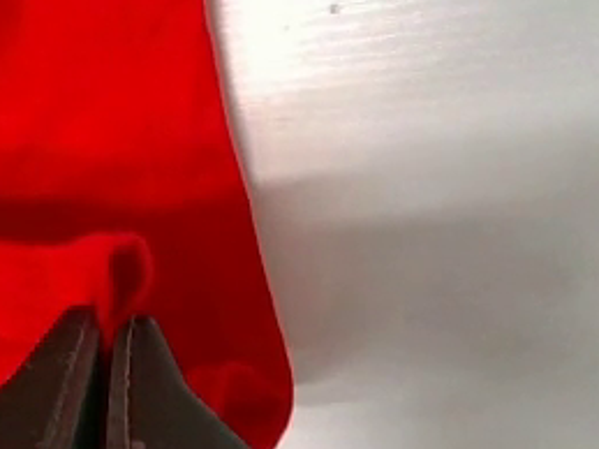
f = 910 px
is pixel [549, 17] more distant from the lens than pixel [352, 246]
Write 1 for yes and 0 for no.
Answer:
0
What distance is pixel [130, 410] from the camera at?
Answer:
Pixel [130, 410] sits about 98 mm away.
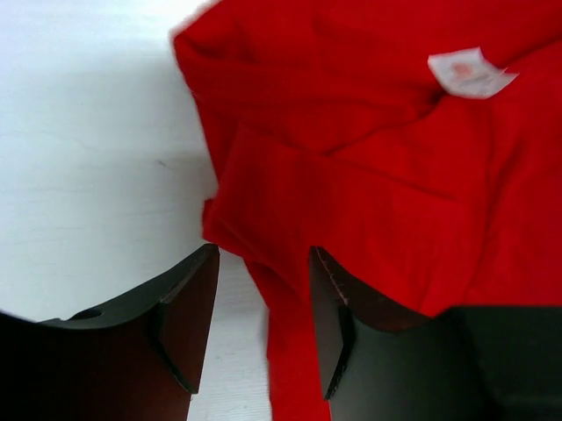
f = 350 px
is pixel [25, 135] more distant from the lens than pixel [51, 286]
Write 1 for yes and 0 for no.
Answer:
0
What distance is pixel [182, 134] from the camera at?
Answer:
Pixel [182, 134] sits about 160 mm away.
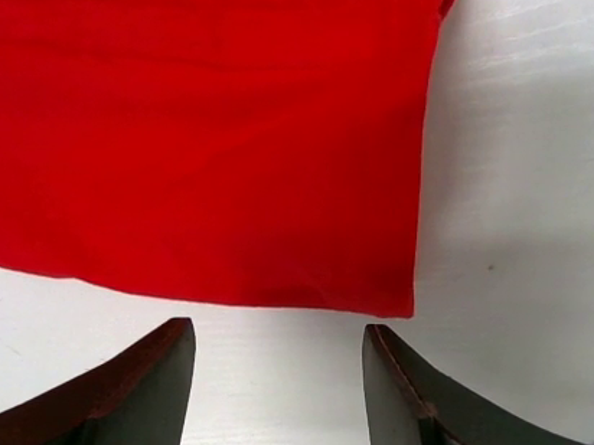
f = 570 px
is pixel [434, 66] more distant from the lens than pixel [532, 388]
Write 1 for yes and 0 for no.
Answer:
0
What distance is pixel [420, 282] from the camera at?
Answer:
Pixel [420, 282] sits about 181 mm away.
